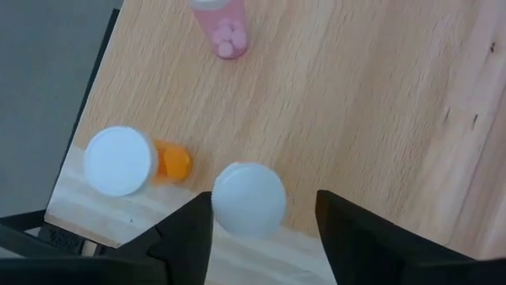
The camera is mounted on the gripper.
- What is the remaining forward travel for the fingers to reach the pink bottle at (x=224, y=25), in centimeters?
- 4.6 cm
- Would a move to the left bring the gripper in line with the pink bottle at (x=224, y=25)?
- yep
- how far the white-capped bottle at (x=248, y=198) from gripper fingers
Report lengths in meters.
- 0.019 m
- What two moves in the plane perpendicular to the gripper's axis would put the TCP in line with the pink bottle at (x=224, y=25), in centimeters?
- 1.7 cm to the left and 6.9 cm up
